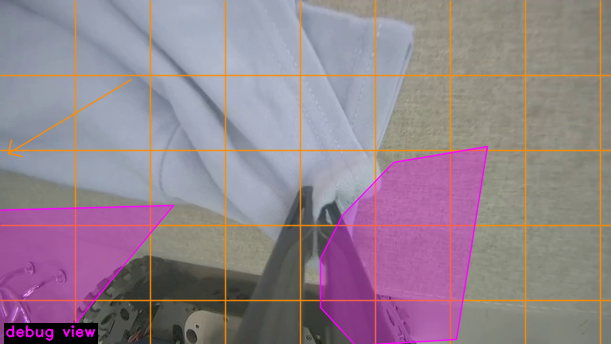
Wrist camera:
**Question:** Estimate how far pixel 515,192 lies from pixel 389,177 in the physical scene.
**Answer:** approximately 0.050m

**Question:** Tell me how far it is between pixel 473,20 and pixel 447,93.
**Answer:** approximately 0.031m

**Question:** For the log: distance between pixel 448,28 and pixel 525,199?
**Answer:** approximately 0.077m

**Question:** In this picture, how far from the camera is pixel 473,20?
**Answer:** approximately 0.094m

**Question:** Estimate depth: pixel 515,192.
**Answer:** approximately 0.095m

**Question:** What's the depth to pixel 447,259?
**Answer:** approximately 0.102m

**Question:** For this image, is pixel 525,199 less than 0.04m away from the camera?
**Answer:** no

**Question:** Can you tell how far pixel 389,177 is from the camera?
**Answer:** approximately 0.107m

